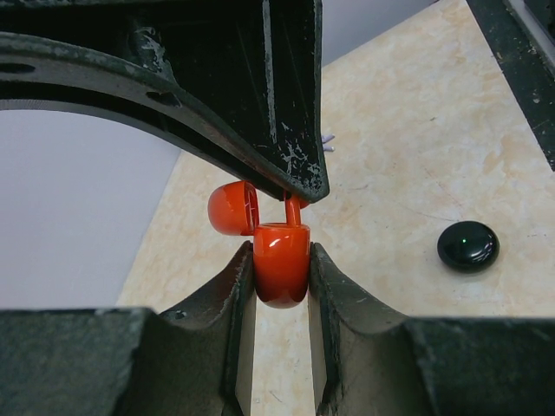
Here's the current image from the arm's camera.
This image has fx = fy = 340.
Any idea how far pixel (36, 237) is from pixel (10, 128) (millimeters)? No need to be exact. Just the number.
200
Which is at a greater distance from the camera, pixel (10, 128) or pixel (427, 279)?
pixel (10, 128)
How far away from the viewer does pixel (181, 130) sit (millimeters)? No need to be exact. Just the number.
122
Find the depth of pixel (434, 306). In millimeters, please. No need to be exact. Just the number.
298
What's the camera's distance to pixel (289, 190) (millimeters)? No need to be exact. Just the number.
135
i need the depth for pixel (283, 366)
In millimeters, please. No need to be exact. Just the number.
356
